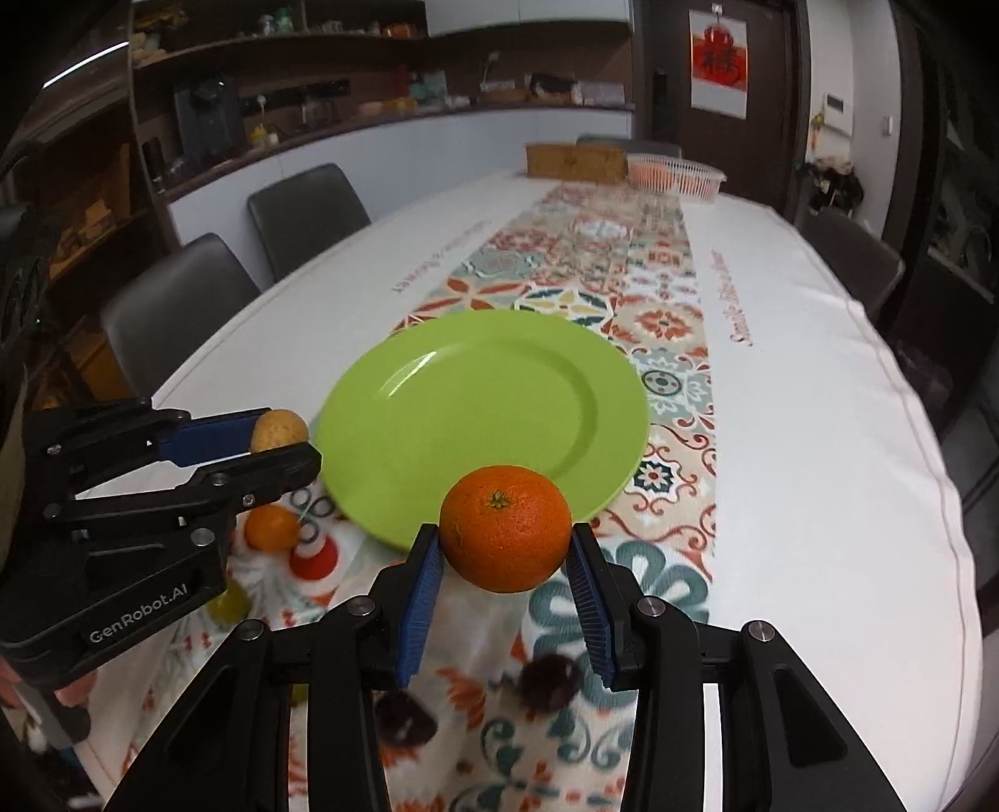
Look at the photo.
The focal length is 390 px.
Prompt: narrower than 8.9 cm, the large orange near (504, 517)?
Response: Yes

Prompt: Distance from the white basket near (688, 178) to the dark fruit near (549, 683)? Reply in plain English.
Response: A string stretched from the dark fruit near (549, 683) to the white basket near (688, 178) would measure 100 cm.

